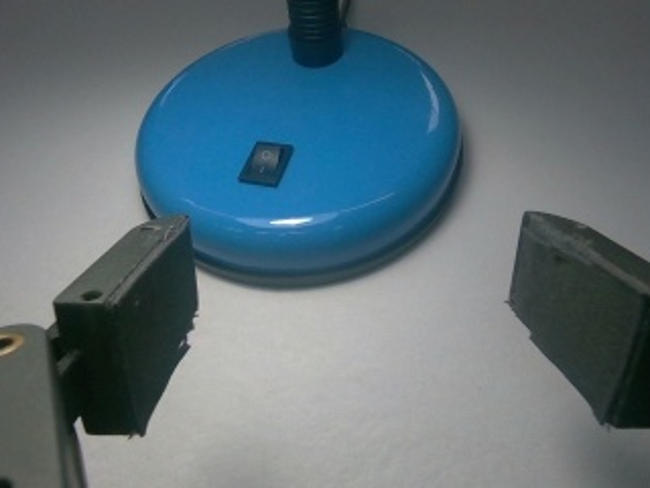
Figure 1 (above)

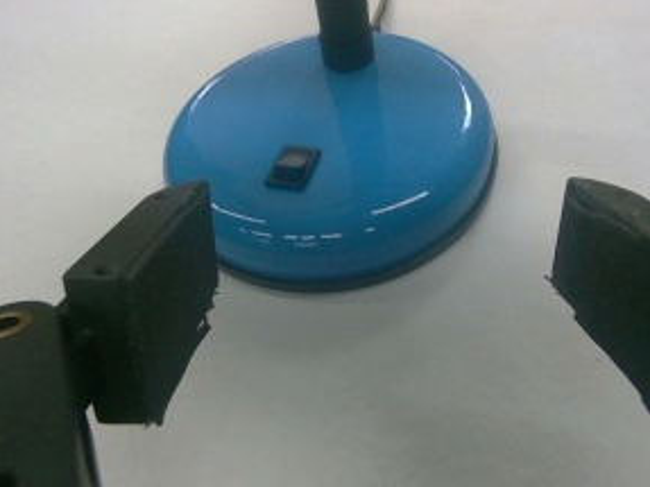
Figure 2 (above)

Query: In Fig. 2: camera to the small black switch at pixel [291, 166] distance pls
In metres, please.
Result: 0.18
